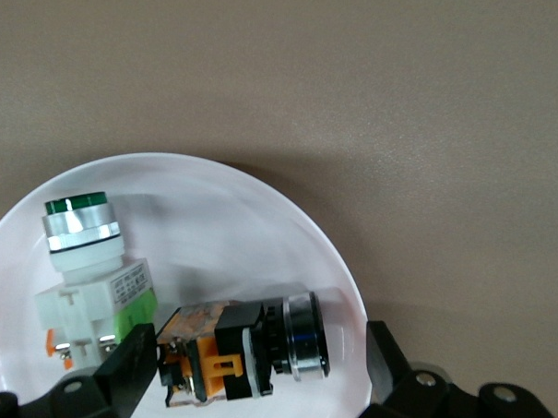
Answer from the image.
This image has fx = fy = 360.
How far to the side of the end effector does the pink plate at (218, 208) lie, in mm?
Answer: 20 mm left
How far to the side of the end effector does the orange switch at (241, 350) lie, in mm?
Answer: 6 mm left
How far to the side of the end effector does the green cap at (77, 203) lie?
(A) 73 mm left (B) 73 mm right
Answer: A
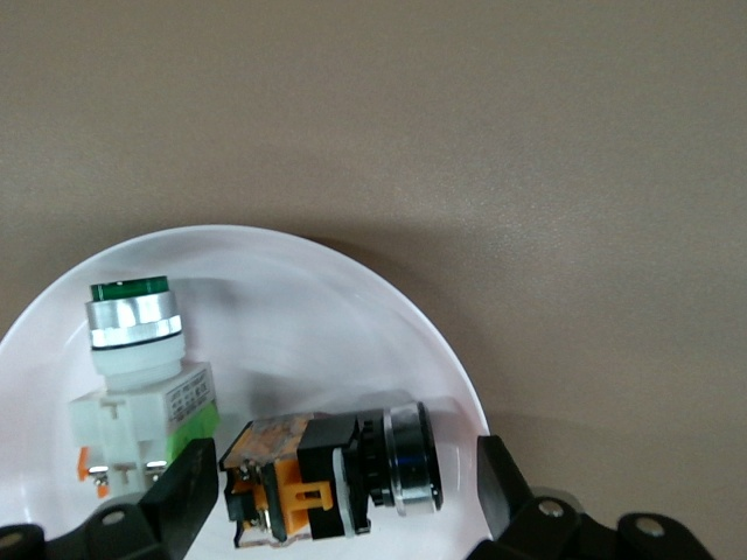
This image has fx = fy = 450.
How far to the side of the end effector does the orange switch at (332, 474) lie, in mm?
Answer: 3 mm left
